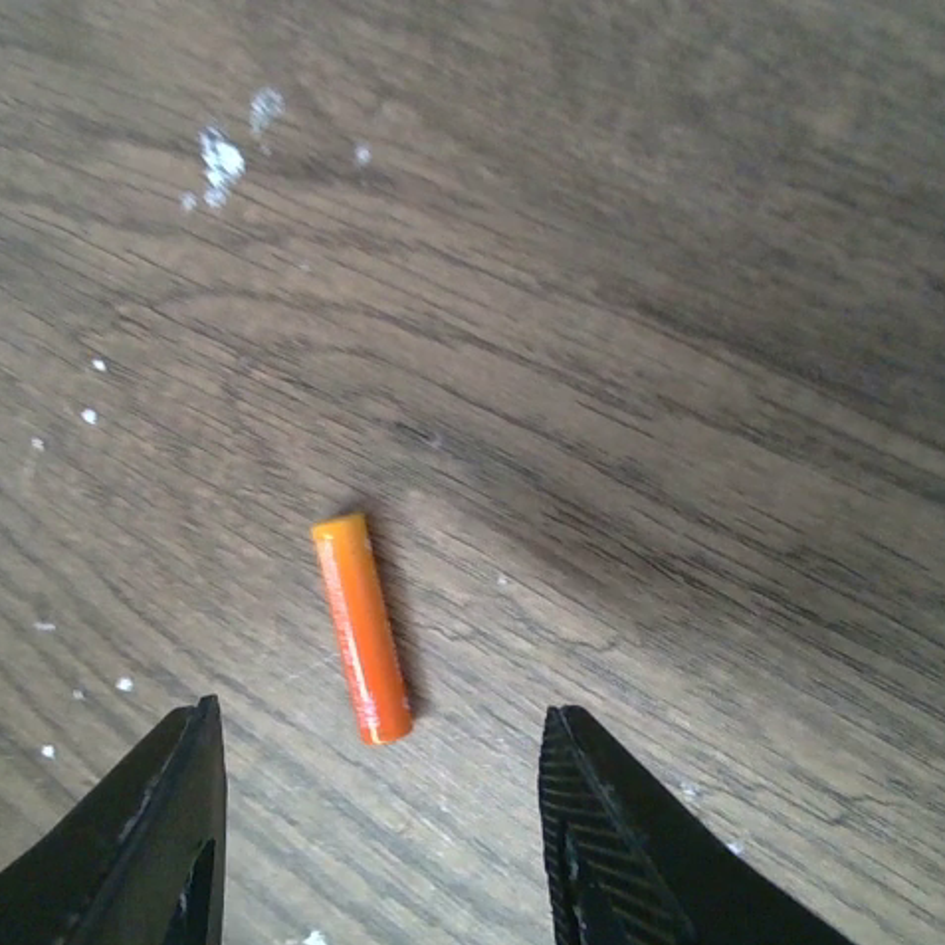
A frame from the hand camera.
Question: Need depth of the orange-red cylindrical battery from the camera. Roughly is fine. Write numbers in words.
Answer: fourteen centimetres

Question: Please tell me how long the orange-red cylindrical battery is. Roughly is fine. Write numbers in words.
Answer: four centimetres

